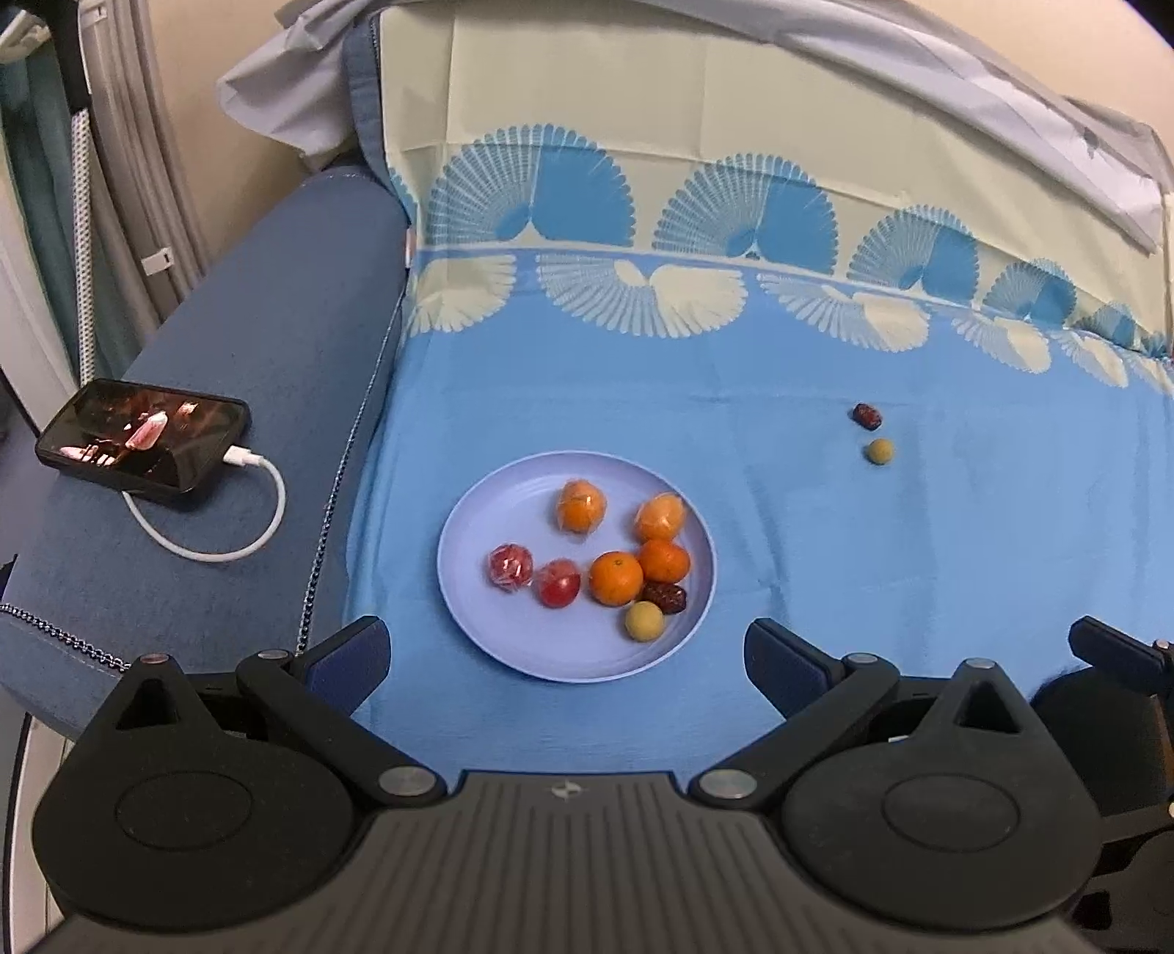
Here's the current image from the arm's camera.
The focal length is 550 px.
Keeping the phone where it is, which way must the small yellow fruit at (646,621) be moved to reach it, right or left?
left
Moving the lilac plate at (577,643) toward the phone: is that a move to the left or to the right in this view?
left
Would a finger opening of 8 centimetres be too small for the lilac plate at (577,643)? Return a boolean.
true
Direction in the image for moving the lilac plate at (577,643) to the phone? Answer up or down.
up
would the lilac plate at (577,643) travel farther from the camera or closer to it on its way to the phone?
closer
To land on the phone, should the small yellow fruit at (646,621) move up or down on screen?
up
